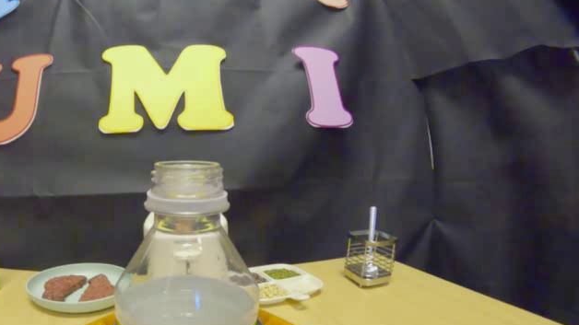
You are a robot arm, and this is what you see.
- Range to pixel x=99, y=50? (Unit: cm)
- About 60.8cm
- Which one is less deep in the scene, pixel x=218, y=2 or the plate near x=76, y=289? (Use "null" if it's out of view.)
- The plate near x=76, y=289
